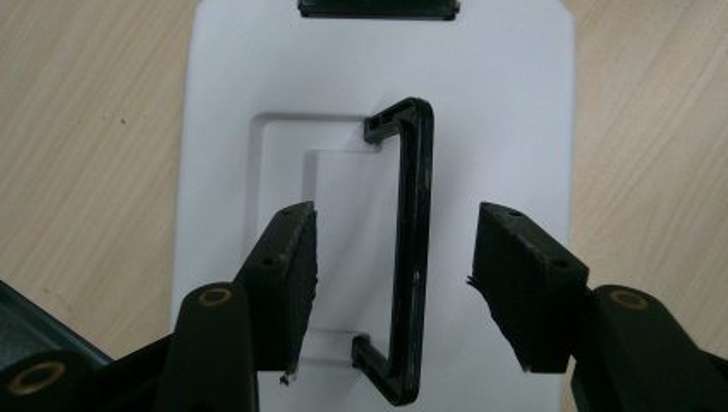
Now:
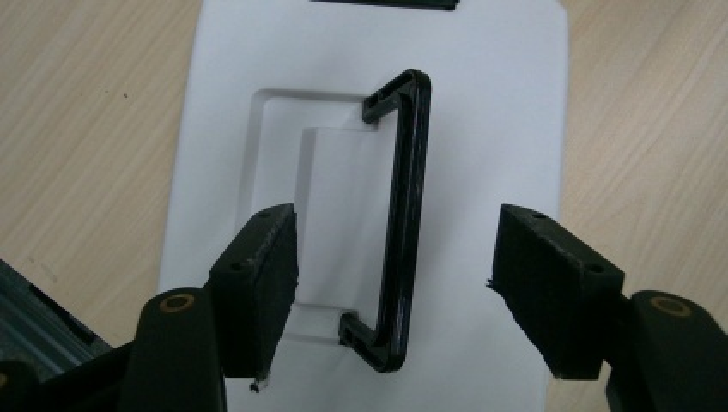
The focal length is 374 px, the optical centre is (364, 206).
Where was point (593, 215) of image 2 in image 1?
[603, 222]
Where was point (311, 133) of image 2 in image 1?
[313, 156]
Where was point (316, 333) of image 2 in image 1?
[330, 356]
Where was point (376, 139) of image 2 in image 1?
[379, 161]
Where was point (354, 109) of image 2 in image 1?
[355, 128]
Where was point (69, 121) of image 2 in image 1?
[70, 150]
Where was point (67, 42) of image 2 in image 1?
[61, 69]
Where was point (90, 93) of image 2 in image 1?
[87, 121]
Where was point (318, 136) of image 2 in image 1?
[320, 159]
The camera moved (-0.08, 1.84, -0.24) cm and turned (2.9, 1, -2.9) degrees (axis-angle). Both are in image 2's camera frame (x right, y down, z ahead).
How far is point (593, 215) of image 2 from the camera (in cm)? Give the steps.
Same point in image 1: (603, 222)
Lens distortion: small
Corrected for the turn = (603, 222) rotated by (-2.9, -1, 2.9) degrees = (593, 253)
Parallax in y = 253 - 215 = 38 px
Pixels from centre = 253 - 206 = 47 px
Depth = (focal length * move down - pixels from centre * move ahead) / parallax = (374 * 1.84 - 47 * (-0.24)) / 38 = (688.16 - (-11.28)) / 38 = 699.44 / 38 = 18.4 cm
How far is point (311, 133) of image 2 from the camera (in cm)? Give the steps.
Same point in image 1: (313, 156)
Lens distortion: small
Corrected for the turn = (313, 156) rotated by (-2.9, -1, 2.9) degrees = (309, 172)
Parallax in y = 172 - 133 = 39 px
Pixels from centre = 172 - 206 = -34 px
Depth = (focal length * move down - pixels from centre * move ahead) / parallax = (374 * 1.84 - (-34) * (-0.24)) / 39 = (688.16 - 8.16) / 39 = 680 / 39 = 17.4 cm
